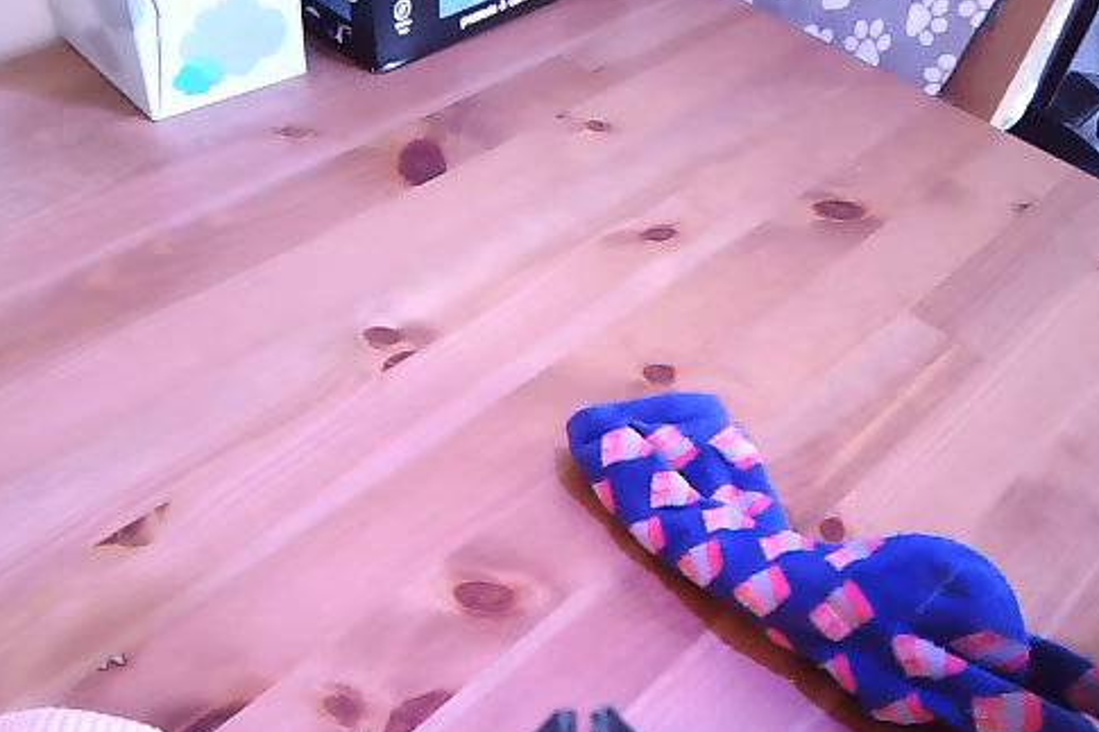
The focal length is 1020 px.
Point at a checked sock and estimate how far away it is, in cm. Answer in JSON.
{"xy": [909, 619], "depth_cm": 34.2}
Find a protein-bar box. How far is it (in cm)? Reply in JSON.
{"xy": [386, 14], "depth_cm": 58.7}
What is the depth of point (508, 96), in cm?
60.9
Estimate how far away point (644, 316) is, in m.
0.499
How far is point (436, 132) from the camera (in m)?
0.577
